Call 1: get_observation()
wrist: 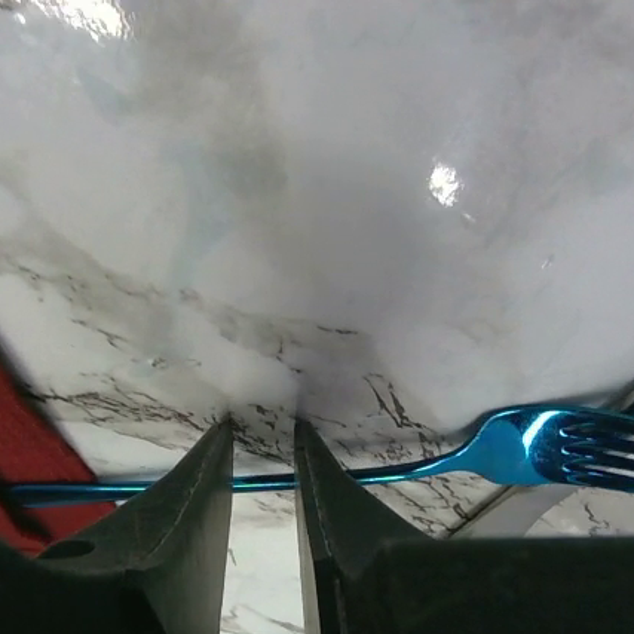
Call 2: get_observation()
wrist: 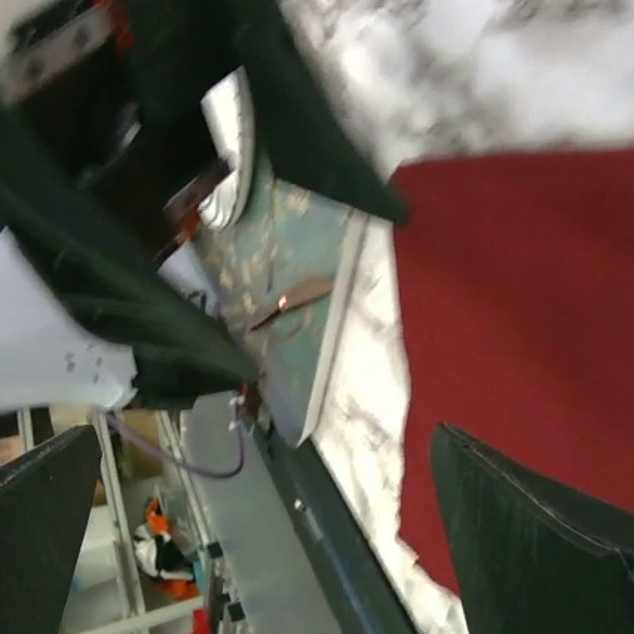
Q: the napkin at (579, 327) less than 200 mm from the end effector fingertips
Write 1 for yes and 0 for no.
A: 1
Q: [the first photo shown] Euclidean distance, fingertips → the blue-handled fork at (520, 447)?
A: Estimated at 63 mm.
